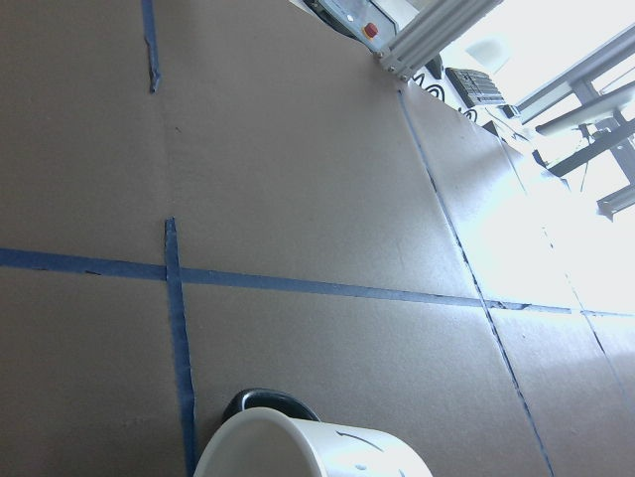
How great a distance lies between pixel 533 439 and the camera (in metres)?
0.48

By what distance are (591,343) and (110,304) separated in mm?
780

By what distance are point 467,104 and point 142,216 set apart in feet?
4.06

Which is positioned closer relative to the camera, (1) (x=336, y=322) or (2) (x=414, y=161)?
(1) (x=336, y=322)

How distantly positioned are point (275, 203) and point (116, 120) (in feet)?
0.43

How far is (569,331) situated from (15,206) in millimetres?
738

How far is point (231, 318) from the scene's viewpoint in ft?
0.95

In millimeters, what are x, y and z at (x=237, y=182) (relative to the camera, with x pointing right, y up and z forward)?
(-61, 45, 354)

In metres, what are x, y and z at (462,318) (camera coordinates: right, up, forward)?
(0.157, -0.084, 0.496)

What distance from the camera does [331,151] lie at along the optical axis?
1.551 ft

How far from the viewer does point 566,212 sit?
1.08 metres

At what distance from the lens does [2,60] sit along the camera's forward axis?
0.868 ft

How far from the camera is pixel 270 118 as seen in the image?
0.42 m

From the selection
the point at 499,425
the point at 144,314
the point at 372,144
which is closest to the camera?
the point at 144,314

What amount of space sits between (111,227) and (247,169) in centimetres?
13.2

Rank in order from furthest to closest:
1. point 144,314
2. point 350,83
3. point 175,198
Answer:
point 350,83
point 175,198
point 144,314

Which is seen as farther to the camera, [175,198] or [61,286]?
[175,198]

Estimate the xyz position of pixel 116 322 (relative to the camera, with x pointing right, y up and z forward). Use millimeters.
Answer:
(-105, -43, 240)

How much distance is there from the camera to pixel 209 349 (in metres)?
0.27

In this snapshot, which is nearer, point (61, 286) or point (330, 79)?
point (61, 286)

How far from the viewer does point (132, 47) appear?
34.4 cm

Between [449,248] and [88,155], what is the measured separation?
41.3 cm

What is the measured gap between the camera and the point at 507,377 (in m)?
0.50
